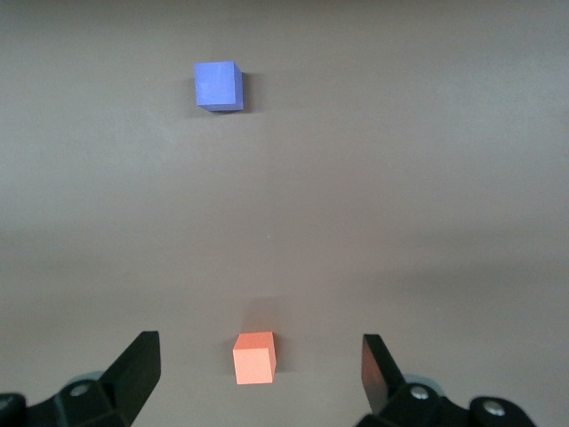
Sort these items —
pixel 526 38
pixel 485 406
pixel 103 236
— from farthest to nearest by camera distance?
pixel 103 236 > pixel 526 38 > pixel 485 406

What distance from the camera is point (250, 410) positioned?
651 millimetres

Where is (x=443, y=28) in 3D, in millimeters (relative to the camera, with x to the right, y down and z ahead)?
(243, -289, 530)

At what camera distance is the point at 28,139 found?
1.953 feet

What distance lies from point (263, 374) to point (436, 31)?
0.615 metres

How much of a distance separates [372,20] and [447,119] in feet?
0.641

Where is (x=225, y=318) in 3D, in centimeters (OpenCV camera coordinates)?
(-11.2, 18.7, 62.4)

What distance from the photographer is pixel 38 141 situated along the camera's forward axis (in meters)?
0.595

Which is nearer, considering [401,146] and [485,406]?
[485,406]

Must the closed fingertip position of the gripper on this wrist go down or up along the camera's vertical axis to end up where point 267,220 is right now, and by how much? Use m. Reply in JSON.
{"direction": "up", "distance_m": 0.051}

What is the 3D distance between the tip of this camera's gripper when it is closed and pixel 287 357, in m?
0.507

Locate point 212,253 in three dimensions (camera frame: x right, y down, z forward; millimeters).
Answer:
(-130, 69, 607)

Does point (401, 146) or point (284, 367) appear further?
point (284, 367)

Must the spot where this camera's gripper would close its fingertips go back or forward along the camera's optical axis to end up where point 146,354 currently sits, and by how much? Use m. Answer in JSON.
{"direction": "back", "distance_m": 0.029}

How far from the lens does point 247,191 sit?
1.925 feet

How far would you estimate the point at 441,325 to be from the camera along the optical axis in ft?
1.975

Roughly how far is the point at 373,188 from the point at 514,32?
31.7 centimetres

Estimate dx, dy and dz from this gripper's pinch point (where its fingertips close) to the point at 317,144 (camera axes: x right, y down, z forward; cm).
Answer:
(6.2, -17.6, 40.4)

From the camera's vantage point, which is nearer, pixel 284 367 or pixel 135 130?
pixel 135 130

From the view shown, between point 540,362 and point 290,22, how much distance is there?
71.9 centimetres

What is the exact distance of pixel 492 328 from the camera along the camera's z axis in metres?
0.597

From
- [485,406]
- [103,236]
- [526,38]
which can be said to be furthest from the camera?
[103,236]

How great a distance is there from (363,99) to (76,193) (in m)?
0.521

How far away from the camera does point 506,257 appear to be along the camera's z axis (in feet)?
1.893

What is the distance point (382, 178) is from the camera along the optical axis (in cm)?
57.0

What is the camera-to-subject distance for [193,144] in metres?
0.580

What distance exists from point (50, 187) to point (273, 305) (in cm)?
45.0
